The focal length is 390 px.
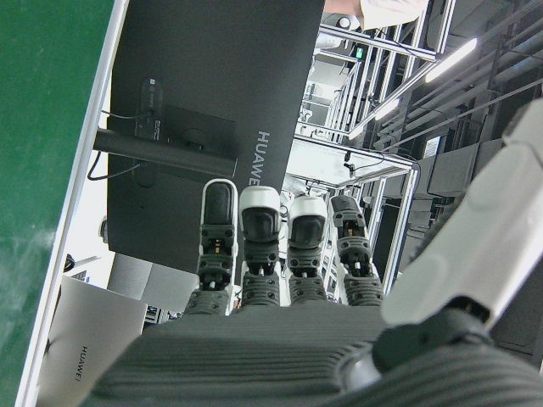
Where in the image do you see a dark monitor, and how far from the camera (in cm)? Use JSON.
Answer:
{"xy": [196, 110], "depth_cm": 65.3}

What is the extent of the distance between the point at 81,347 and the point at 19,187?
711mm

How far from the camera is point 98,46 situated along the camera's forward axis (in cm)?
23.6

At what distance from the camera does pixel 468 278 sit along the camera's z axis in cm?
7.8

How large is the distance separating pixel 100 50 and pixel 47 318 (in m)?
0.18

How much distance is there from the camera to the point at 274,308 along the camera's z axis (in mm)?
124

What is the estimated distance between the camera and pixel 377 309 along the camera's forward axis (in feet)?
0.39

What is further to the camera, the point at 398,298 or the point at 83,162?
the point at 83,162

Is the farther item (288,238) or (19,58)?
(288,238)

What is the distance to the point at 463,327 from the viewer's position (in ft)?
0.23

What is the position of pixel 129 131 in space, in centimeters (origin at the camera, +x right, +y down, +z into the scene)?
(-24.8, -12.9, 68.2)

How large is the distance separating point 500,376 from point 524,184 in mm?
37

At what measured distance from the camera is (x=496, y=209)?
79 millimetres

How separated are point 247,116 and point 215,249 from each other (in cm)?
48.2

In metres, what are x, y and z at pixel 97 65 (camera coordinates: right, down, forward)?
(-0.107, -0.086, 0.241)

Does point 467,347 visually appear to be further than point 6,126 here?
No

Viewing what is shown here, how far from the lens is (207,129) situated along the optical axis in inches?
26.02

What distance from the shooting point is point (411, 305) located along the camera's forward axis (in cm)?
8.4
